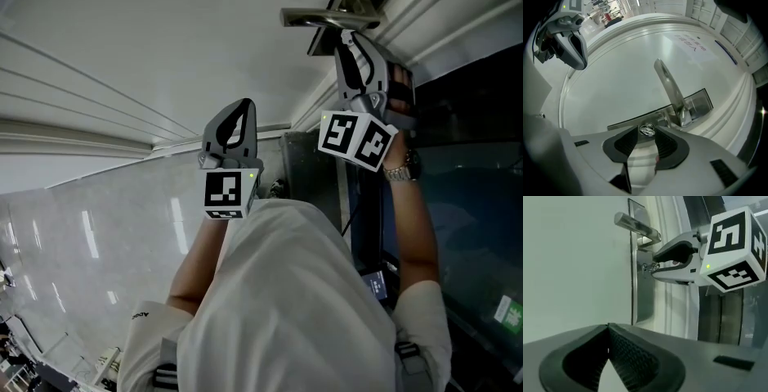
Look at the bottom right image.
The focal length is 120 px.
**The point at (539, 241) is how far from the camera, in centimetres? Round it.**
About 12 centimetres from the camera.

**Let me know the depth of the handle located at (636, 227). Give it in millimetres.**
192 millimetres or so.

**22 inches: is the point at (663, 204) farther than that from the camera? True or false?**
false

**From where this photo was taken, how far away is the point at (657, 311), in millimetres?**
338 millimetres, roughly.

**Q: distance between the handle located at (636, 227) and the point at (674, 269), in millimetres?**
Roughly 103 millimetres.

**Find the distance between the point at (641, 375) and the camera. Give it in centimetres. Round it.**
8 centimetres from the camera.

